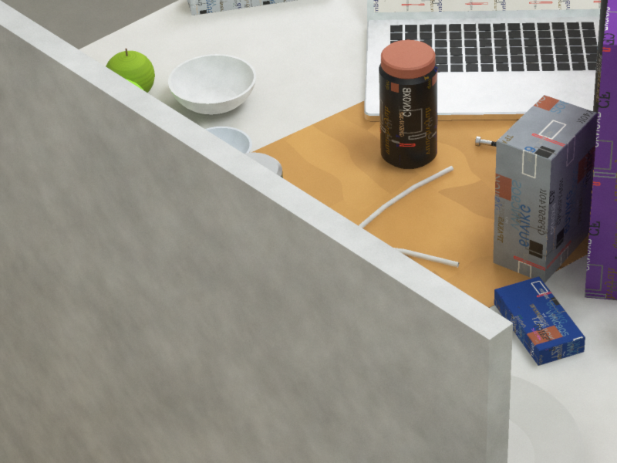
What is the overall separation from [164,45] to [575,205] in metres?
0.66

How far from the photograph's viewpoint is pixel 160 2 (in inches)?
138.38

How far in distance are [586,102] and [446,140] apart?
181 millimetres

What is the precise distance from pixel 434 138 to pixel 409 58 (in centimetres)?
11.2

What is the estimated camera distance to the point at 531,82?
2.13 meters

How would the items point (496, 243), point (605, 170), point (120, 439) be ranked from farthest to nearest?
point (496, 243) > point (605, 170) > point (120, 439)

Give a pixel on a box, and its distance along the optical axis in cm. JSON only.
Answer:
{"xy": [539, 321], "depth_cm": 177.0}

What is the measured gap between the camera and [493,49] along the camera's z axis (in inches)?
86.21

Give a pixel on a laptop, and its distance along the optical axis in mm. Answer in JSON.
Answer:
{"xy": [491, 52], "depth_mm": 2181}

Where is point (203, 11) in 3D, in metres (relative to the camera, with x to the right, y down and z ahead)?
(-0.141, -0.295, 2.309)

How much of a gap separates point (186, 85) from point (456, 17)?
373mm

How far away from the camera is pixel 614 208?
1747mm

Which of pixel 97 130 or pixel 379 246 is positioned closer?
pixel 379 246

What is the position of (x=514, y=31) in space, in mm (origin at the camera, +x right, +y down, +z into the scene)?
(265, -258, 2218)

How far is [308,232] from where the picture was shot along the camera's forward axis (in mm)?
1086

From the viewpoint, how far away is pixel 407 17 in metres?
2.25

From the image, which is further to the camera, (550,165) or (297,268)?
(550,165)

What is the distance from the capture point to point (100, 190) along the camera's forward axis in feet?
4.21

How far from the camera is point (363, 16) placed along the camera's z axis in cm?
228.9
